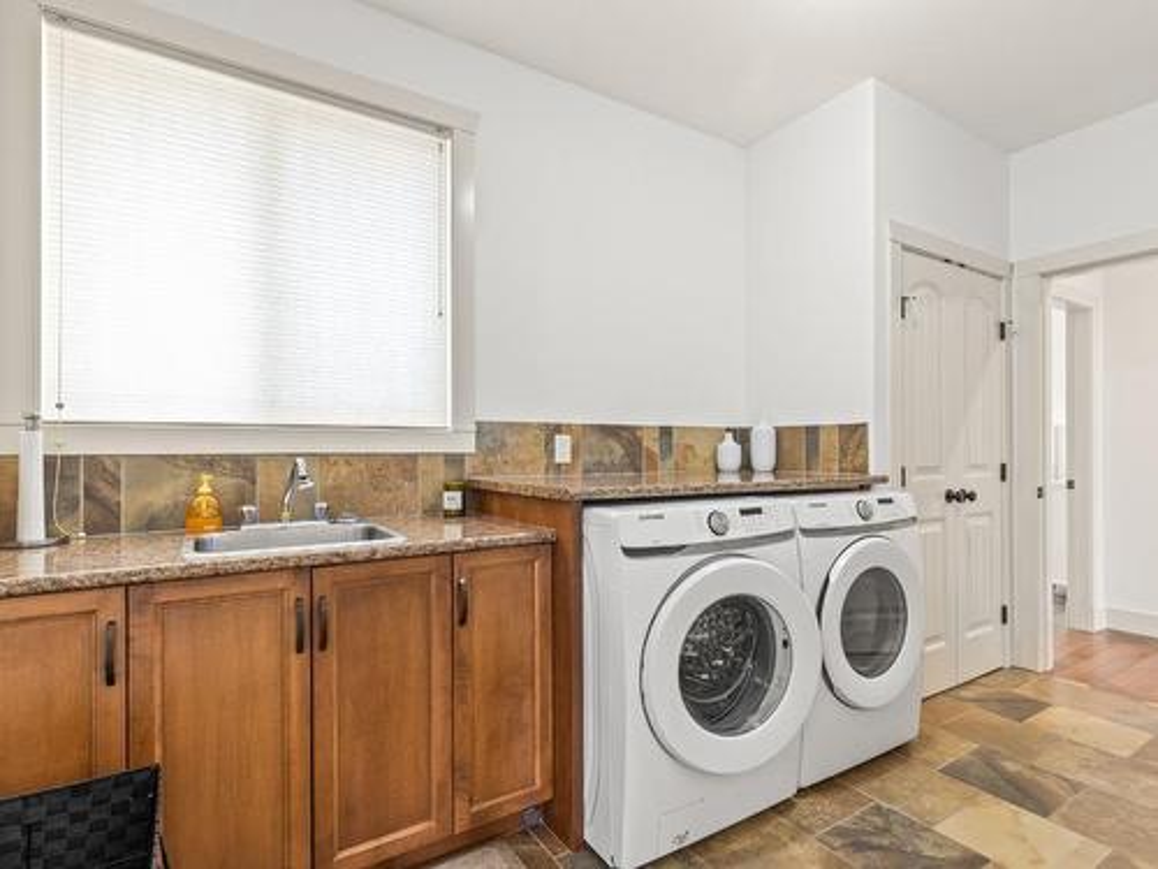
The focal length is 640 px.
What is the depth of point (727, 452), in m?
2.990
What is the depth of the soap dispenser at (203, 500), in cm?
186.1
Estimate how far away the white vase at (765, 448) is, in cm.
302.1
